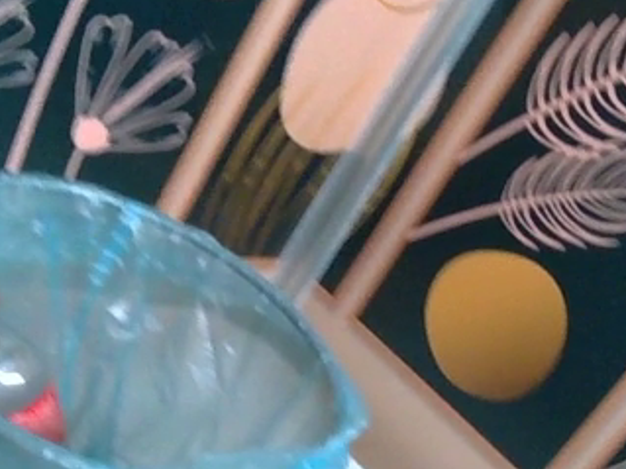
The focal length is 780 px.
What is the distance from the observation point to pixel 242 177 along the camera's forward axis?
0.877 meters

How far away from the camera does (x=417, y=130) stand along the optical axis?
96.9 cm

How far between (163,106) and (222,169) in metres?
0.128

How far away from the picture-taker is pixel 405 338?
3.184ft

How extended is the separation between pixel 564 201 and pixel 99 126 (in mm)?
496

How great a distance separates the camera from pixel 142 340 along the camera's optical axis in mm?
548

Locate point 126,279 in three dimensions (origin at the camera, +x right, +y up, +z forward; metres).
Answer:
(-0.126, -0.032, 0.540)

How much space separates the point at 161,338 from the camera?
54.8 cm

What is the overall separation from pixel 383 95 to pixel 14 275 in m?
0.570

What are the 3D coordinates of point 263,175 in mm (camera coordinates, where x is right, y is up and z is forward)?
(-55, 66, 903)

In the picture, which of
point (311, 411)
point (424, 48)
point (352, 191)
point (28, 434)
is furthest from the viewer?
point (352, 191)

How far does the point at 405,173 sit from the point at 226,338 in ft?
1.617

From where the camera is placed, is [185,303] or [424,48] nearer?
[185,303]

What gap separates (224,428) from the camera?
1.724 feet

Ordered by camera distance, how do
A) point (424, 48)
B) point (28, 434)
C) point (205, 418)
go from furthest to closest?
point (424, 48) > point (205, 418) > point (28, 434)

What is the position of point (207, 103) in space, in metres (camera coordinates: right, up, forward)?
(-0.101, 0.126, 0.771)

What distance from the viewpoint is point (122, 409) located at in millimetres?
558

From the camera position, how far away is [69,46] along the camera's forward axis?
2.070 feet

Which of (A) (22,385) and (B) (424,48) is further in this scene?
(B) (424,48)

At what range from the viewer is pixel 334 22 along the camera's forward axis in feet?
2.691

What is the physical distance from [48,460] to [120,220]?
0.781 ft

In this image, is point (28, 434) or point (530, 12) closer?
point (28, 434)

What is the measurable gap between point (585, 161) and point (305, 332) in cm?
47.3
